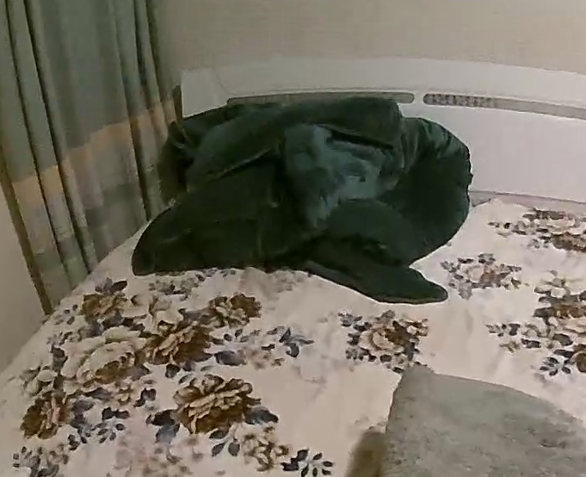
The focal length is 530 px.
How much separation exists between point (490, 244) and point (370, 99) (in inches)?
21.88

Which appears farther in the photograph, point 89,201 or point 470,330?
point 89,201

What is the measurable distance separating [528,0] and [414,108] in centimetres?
51.7

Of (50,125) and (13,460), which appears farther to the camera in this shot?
(50,125)

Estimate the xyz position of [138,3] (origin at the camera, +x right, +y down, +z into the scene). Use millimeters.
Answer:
(-543, -838, 1643)

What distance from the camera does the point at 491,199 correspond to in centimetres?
159.8

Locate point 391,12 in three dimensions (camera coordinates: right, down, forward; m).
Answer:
(0.280, -0.734, 1.547)

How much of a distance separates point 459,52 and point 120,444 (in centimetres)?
142.8

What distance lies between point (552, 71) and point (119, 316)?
1.40 m

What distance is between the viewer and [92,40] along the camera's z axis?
1.48 metres

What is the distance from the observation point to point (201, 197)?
1.40 meters

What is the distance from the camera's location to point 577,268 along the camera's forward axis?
1.19 m

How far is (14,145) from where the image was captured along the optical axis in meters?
1.25

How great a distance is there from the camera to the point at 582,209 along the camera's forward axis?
1502mm

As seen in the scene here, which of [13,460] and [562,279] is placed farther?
[562,279]

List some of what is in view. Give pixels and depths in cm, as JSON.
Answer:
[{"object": "dark green blanket", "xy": [302, 201], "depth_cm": 125.5}]

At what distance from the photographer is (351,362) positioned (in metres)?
0.95

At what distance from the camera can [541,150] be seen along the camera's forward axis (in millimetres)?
1537
